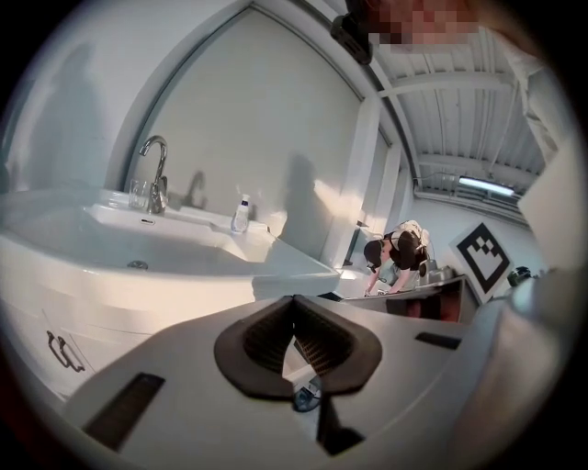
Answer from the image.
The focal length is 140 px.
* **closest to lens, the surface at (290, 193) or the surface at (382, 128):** surface at (290, 193)
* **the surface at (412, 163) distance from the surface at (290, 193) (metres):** 3.0
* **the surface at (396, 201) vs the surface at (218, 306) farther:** surface at (396, 201)
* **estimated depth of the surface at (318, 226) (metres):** 1.2
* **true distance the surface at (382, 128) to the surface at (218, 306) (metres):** 2.5
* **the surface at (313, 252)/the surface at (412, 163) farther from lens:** surface at (412, 163)
